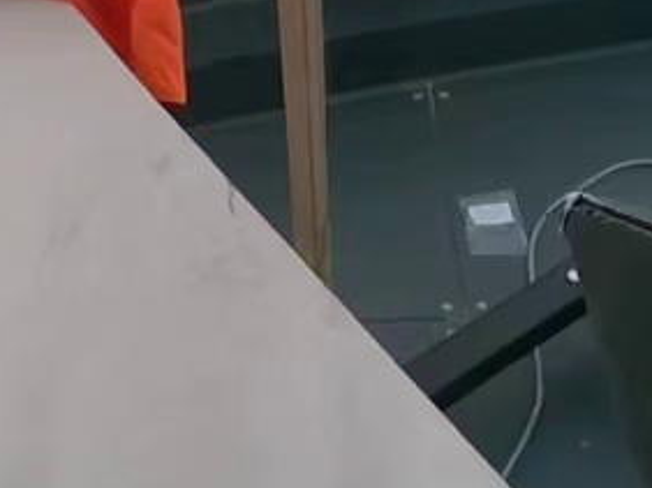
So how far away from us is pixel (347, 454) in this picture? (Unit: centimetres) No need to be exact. Looks like 24 cm.
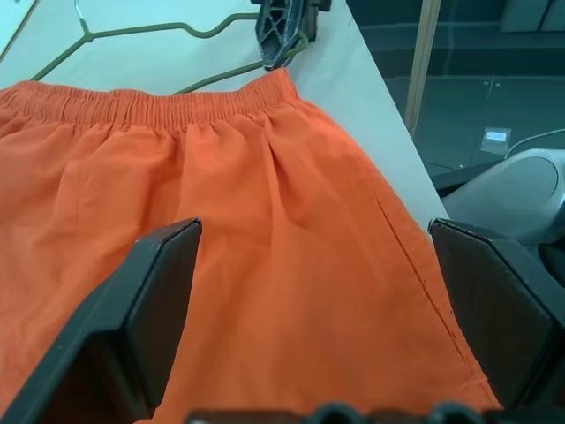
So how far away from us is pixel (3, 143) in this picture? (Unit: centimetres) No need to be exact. Looks like 22 cm.
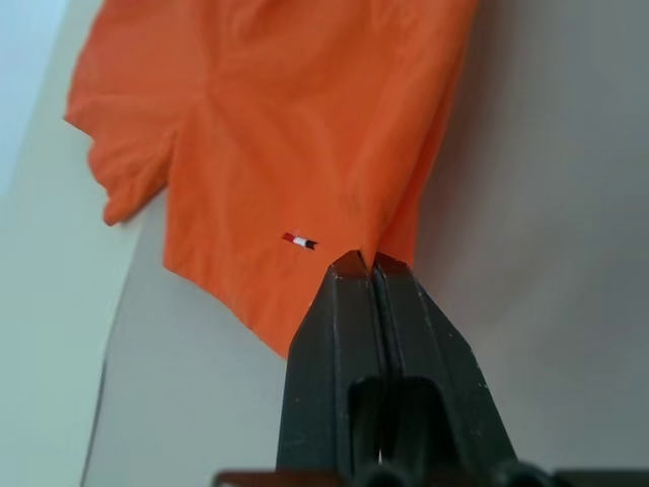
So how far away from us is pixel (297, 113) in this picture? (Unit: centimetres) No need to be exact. Looks like 23 cm.
